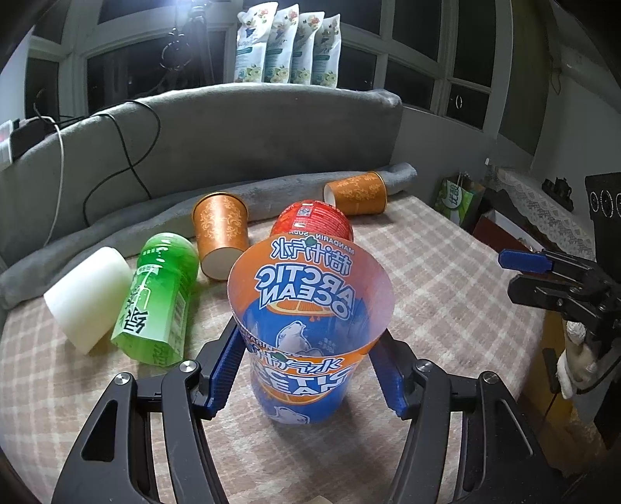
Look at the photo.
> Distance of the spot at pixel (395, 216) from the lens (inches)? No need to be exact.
15 in
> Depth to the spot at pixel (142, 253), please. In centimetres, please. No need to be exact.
19 cm
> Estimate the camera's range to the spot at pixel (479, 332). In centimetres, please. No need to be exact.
21 cm
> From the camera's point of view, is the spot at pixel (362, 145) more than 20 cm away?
yes
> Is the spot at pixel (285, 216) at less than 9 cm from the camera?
no
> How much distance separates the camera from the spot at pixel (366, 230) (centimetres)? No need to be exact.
35 cm
